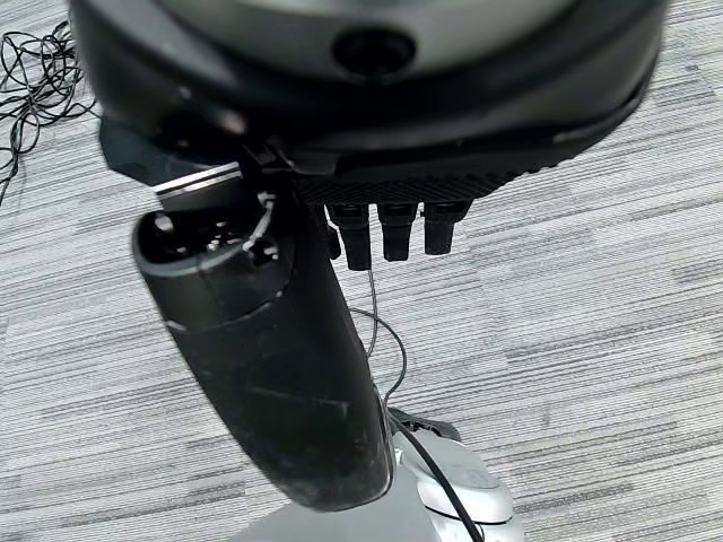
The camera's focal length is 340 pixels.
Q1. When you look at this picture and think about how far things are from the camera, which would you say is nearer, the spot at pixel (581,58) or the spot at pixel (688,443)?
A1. The spot at pixel (581,58)

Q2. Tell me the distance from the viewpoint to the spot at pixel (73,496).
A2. 0.667 metres

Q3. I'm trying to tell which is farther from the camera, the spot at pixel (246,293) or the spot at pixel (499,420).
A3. The spot at pixel (499,420)

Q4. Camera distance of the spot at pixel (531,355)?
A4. 0.621 metres

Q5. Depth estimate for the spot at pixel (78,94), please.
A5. 0.949 metres

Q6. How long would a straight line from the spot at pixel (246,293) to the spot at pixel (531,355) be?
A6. 0.662 metres

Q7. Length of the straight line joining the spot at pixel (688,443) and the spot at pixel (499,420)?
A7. 0.302 metres

